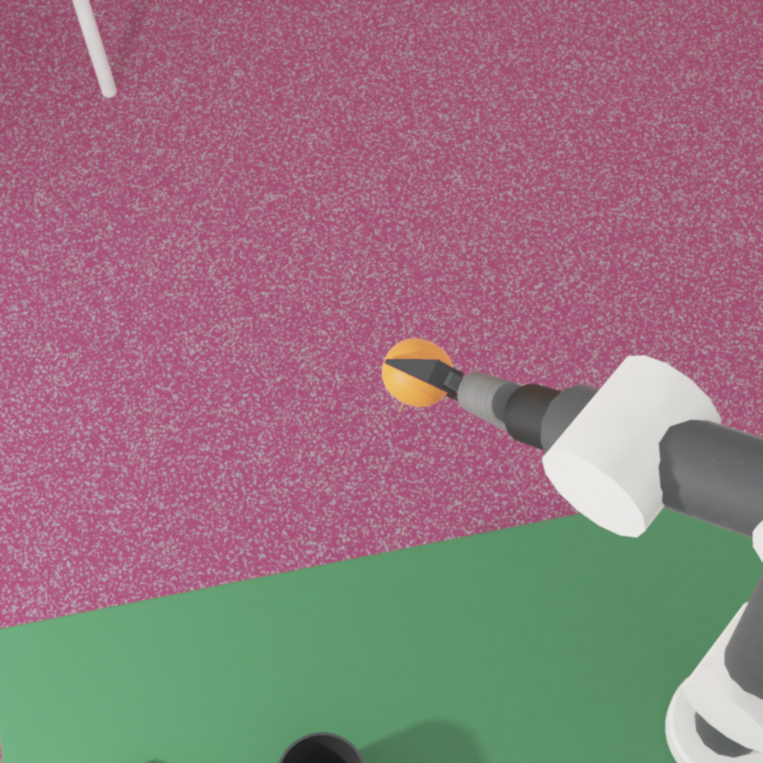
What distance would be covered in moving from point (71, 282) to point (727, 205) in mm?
1211

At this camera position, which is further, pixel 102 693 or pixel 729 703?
pixel 102 693

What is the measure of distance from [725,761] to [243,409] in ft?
4.34

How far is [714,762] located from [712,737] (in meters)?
0.04

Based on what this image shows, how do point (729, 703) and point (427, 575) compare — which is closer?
point (729, 703)

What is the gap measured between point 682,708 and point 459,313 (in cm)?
127.7

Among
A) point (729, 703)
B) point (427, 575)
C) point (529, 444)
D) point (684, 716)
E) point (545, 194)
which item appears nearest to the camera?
point (529, 444)

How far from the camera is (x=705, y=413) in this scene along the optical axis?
3.778 ft

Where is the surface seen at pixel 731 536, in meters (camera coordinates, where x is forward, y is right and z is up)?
(1.710, 0.385, -0.171)

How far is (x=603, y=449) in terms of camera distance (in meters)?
1.13

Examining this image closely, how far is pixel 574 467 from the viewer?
45.10 inches

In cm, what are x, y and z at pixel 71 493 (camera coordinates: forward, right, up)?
(264.0, -52.7, -19.0)

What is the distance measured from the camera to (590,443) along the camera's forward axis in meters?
1.13

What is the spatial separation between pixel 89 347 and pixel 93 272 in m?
0.16

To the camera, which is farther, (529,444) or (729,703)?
(729,703)

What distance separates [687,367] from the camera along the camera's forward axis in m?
2.70

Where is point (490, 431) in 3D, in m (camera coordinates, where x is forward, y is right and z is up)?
(2.659, 0.186, -0.086)

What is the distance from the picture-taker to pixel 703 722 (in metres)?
1.54

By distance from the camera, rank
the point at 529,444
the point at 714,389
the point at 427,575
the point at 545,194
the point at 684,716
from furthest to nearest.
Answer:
the point at 545,194
the point at 714,389
the point at 427,575
the point at 684,716
the point at 529,444

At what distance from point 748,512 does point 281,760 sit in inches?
24.71

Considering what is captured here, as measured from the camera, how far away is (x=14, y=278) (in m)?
2.85

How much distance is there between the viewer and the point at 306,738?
154.3 cm

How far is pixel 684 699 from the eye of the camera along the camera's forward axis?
1593 mm
